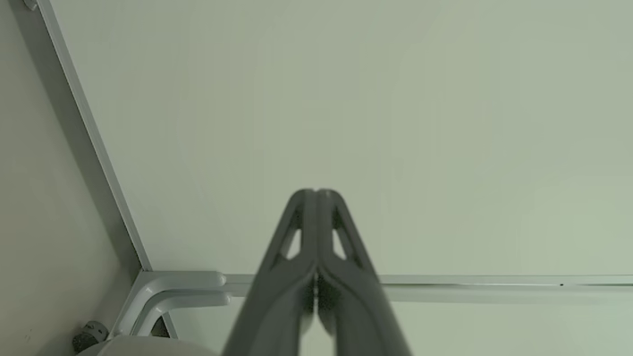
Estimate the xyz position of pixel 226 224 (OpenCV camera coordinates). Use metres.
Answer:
(-0.175, 0.092, 0.854)

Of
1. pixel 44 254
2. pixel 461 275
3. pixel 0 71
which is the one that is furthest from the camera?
pixel 461 275

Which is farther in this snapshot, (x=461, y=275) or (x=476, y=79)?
(x=461, y=275)

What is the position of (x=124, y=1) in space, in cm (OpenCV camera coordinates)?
(-27.4, -25.3, 61.5)

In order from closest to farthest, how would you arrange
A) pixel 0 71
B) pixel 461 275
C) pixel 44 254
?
1. pixel 0 71
2. pixel 44 254
3. pixel 461 275

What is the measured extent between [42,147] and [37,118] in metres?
0.049

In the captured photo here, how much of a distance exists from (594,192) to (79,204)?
0.914 m

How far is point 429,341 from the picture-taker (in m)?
0.993

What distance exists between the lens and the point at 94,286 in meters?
0.856

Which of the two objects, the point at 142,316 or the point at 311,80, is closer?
the point at 311,80

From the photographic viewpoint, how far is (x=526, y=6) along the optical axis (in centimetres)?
57.4

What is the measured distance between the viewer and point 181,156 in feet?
2.511

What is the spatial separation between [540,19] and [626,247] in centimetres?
48.0

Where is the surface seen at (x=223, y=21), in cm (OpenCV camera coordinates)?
(-13.3, -22.4, 62.3)

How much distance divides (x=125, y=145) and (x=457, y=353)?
2.772 ft

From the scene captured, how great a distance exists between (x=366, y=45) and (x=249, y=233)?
43.0 cm

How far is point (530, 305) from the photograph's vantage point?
0.898 meters

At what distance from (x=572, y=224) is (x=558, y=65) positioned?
31.2cm

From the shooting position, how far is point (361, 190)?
0.778 meters

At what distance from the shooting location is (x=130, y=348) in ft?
2.272

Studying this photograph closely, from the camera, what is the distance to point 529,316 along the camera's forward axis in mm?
917

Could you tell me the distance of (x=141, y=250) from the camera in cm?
90.7
